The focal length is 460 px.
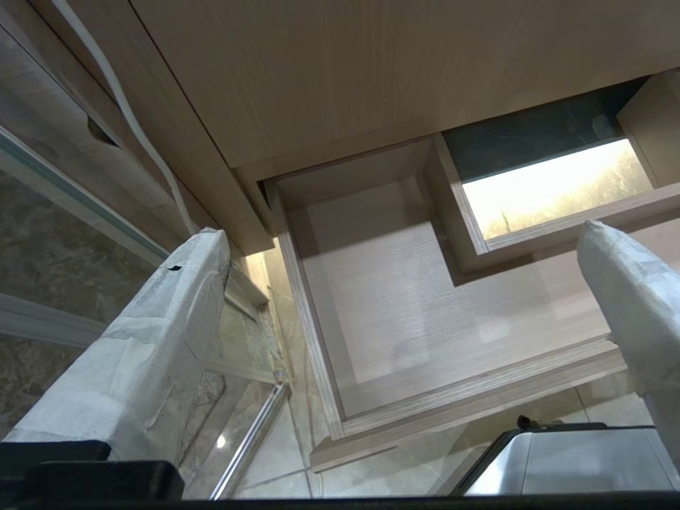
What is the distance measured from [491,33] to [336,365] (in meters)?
0.51

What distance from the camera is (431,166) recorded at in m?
0.73

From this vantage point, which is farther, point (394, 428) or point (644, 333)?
point (394, 428)

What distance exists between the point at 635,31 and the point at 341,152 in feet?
1.21

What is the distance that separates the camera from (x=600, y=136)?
0.85m

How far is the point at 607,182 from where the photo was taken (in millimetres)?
812

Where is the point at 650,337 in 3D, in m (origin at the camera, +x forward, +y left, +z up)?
(0.093, -0.066, -0.017)

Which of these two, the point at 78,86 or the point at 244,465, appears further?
the point at 244,465

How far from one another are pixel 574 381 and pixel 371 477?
0.47 metres

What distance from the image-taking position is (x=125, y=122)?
0.39m

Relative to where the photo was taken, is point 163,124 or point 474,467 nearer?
point 163,124

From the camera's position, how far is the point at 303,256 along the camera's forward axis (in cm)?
77.1

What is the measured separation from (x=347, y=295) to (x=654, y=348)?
0.67m

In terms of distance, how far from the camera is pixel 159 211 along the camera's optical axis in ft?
1.66

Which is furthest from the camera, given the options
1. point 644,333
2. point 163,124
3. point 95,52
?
point 163,124

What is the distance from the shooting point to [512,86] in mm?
541

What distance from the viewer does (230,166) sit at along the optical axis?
51.9 cm

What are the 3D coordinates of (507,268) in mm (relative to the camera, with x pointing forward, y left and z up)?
(750, -280, -22)

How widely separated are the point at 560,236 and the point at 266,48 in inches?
20.79

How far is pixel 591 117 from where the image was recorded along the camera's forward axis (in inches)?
34.00

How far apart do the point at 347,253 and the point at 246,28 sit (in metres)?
0.47

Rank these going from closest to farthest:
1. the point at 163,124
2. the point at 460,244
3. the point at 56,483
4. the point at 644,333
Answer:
the point at 56,483 → the point at 644,333 → the point at 163,124 → the point at 460,244

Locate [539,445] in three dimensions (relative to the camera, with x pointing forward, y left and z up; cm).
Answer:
(69.8, -31.4, -30.0)
